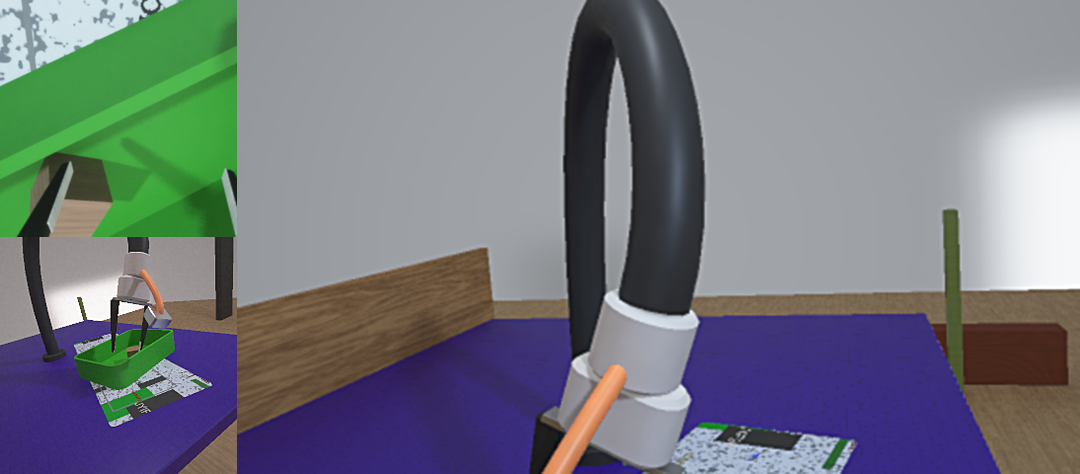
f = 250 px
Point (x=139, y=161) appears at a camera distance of 0.19 metres.
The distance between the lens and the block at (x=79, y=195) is 0.14 metres.
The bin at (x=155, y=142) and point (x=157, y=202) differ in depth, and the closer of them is the bin at (x=155, y=142).
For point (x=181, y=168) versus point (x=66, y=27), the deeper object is point (x=181, y=168).
